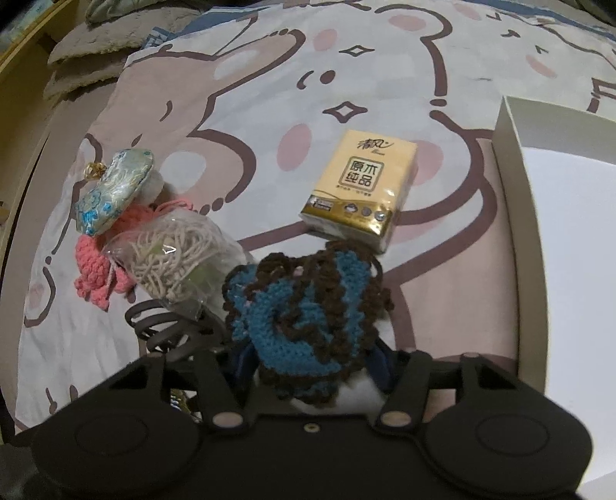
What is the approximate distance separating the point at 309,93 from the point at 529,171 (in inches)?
7.86

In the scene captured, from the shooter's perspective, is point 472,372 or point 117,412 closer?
point 117,412

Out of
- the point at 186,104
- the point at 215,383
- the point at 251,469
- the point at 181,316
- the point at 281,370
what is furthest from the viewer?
the point at 186,104

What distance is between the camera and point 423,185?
18.0cm

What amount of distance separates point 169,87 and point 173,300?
13.42 inches

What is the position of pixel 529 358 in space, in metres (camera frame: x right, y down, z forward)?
(0.112, 0.047, 0.113)

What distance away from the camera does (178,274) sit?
154 mm

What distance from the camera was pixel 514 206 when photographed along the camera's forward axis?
143 mm

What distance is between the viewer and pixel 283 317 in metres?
0.115

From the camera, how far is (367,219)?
15.8 centimetres

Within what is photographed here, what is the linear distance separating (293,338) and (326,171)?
0.111 m

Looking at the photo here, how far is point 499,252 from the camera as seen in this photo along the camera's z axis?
0.153 m

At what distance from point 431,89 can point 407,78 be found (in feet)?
0.083

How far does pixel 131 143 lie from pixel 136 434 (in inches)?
15.20

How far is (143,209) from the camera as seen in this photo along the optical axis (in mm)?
210

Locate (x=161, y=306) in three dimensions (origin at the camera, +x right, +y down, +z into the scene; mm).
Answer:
(-96, 25, 161)

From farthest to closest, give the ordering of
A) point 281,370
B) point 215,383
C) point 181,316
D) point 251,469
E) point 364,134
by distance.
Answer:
point 364,134 > point 181,316 > point 281,370 > point 215,383 > point 251,469

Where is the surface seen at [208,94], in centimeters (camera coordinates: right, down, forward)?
(-12.7, -20.7, 28.0)

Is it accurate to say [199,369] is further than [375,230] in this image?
No

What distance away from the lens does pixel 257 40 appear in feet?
0.934

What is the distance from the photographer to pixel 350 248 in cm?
12.6

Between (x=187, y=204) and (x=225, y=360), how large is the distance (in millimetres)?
178

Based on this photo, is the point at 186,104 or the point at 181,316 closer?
the point at 181,316
